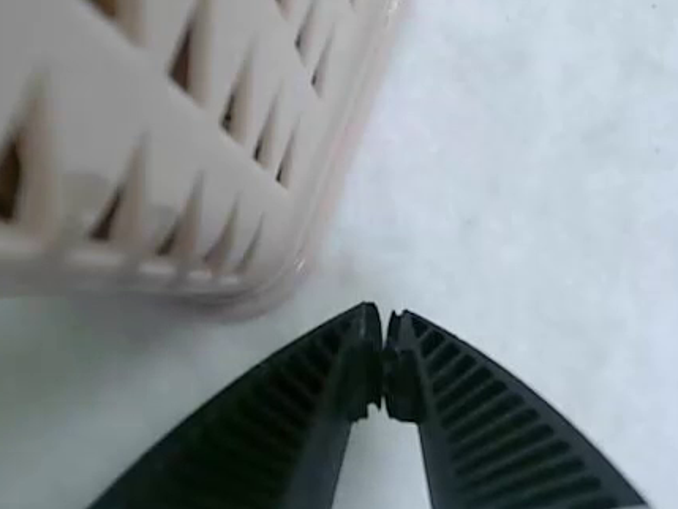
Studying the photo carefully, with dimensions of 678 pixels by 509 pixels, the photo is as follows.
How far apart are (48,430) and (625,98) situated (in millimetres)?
126

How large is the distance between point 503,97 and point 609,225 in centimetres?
3.2

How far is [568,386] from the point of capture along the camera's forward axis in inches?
5.21

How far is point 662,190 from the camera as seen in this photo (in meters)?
0.133

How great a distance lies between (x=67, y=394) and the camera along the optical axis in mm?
139

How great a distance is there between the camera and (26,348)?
0.140 meters

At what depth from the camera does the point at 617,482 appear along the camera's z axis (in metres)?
0.084

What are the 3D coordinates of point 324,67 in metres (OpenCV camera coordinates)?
(-0.002, -0.028, 0.105)

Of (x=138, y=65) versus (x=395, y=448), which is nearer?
(x=138, y=65)

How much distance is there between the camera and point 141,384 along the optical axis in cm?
13.8

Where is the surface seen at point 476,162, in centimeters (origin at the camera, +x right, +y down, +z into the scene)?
(2.7, -1.8, 13.6)

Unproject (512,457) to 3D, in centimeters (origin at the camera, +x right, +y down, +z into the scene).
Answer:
(2.2, 2.5, 8.9)

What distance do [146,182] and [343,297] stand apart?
0.075 metres

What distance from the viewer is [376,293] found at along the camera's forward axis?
13.5 centimetres

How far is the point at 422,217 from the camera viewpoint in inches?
5.35

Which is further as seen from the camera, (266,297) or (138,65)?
(266,297)

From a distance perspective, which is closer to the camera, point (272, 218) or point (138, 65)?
point (138, 65)

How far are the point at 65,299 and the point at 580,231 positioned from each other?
9.8cm

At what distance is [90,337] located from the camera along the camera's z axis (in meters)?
0.139

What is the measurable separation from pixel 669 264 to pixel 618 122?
29 mm

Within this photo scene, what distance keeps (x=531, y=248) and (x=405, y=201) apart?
1.03 inches
